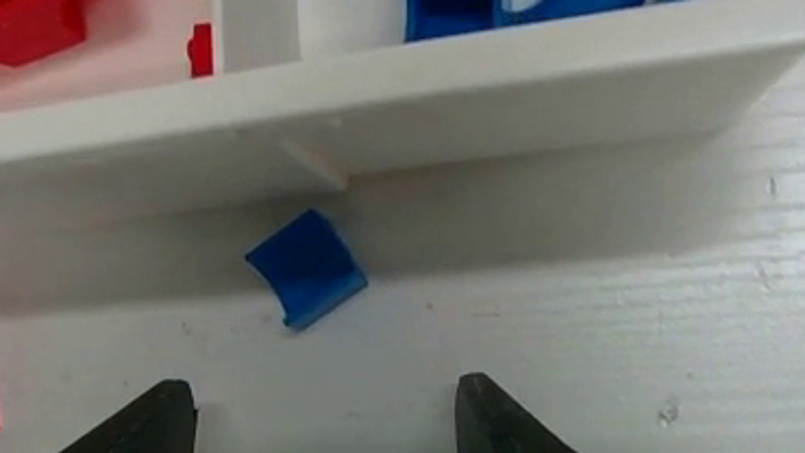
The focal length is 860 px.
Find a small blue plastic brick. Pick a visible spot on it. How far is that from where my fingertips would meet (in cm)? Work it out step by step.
Where the fingertips would meet: at (324, 396), depth ≈ 14.9 cm
Small blue plastic brick: at (303, 262), depth ≈ 15.8 cm
Forward = object depth - fingertip depth = 15.8 - 14.9 = 0.9 cm
Right of the fingertips ≈ -0.4 cm
Down from the fingertips ≈ -2.3 cm
Distance = √(forward² + right² + down²) = √(0.9² + (-0.4)² + (-2.3)²) = 2.5 cm
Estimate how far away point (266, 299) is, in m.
0.166
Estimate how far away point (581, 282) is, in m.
0.150
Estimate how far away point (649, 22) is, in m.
0.091
